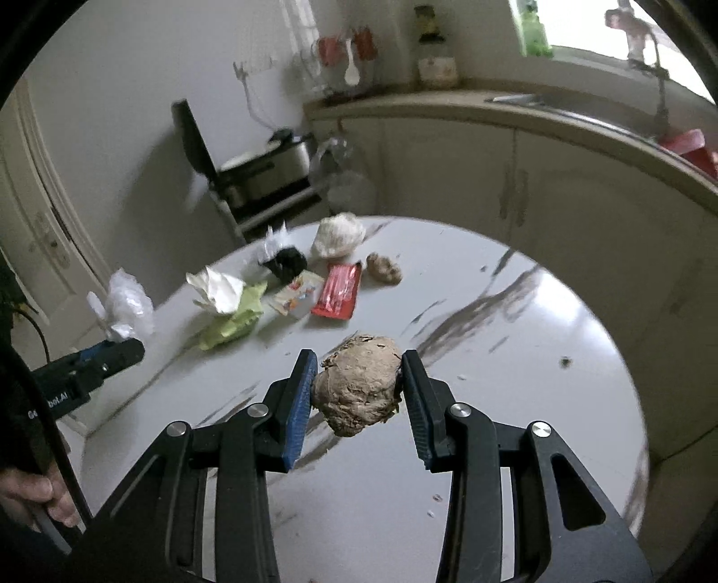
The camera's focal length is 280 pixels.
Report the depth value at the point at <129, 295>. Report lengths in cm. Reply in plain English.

It's roughly 17.7 cm from the lens.

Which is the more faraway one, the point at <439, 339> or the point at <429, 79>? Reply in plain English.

The point at <429, 79> is the farther one.

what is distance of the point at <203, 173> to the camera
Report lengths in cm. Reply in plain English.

About 68.6 cm.

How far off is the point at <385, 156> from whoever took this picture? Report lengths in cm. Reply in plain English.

76.9 cm.

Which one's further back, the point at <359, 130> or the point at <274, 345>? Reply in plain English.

The farther one is the point at <359, 130>.

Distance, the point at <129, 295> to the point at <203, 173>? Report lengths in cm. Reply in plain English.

Roughly 67.0 cm.

